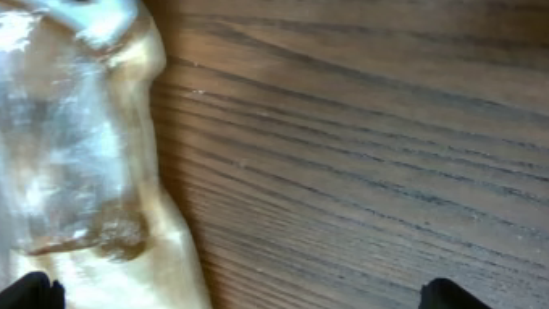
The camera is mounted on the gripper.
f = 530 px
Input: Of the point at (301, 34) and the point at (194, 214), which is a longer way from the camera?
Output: The point at (194, 214)
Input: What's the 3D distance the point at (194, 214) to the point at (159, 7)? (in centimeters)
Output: 7.4 cm
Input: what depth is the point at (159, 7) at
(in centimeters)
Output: 15.6 cm
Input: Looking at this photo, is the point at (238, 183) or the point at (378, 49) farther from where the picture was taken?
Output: The point at (238, 183)
